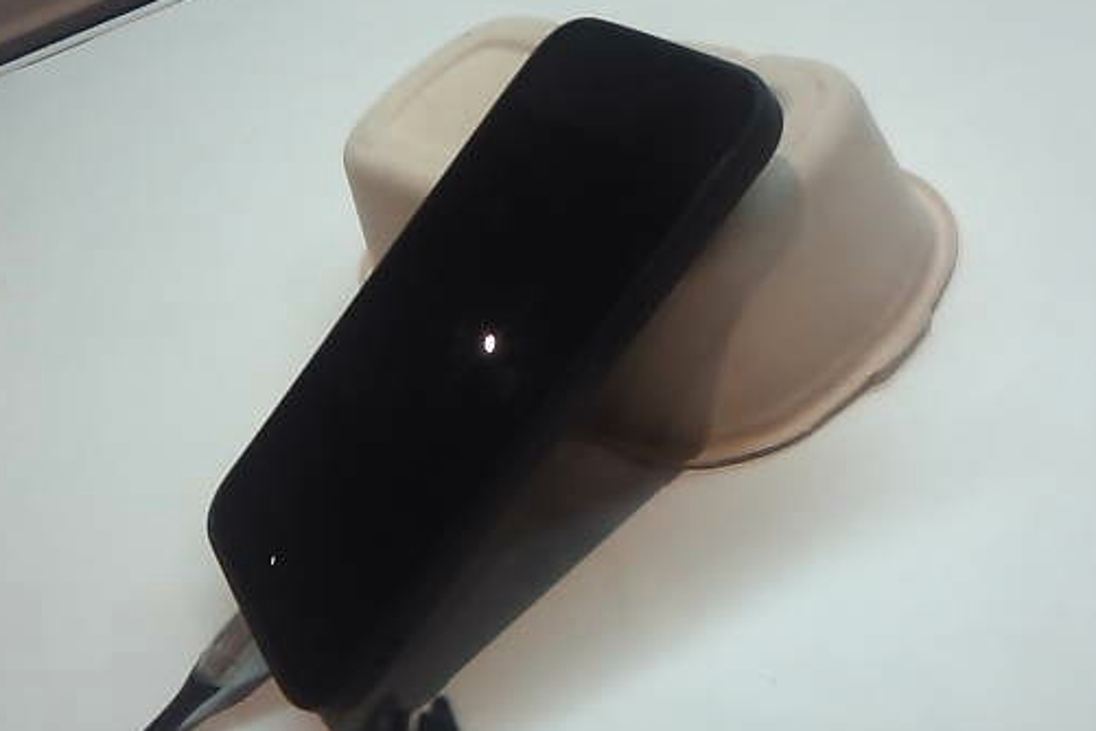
From end to end, how long is the black phone?
(a) 160 millimetres (b) 545 millimetres (c) 241 millimetres (d) 362 millimetres
a

Find the distance between the black phone and the camera.
(a) 130 millimetres (b) 78 millimetres (c) 217 millimetres
c

